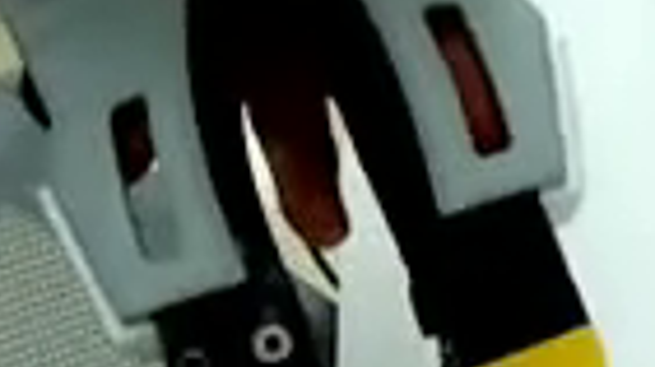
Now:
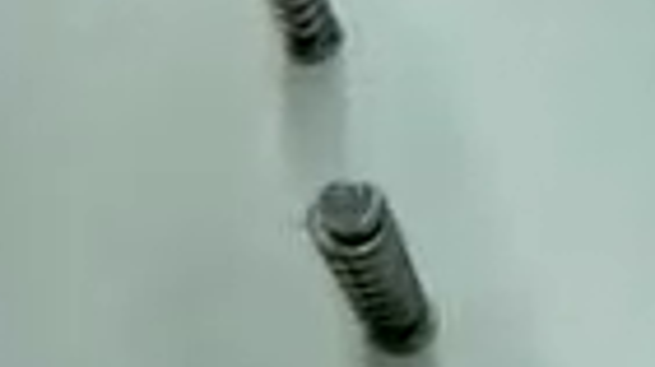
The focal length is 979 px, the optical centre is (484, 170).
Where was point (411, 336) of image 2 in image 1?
out of view
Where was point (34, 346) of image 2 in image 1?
out of view
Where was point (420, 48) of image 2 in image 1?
out of view
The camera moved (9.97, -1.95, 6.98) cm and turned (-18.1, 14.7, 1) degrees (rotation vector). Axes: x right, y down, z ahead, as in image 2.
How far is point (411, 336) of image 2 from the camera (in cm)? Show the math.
Match in image 1: out of view, so can't triangulate
Depth by eye ≈ 21.3 cm
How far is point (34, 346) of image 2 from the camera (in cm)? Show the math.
Match in image 1: out of view, so can't triangulate
Depth by eye ≈ 22.5 cm
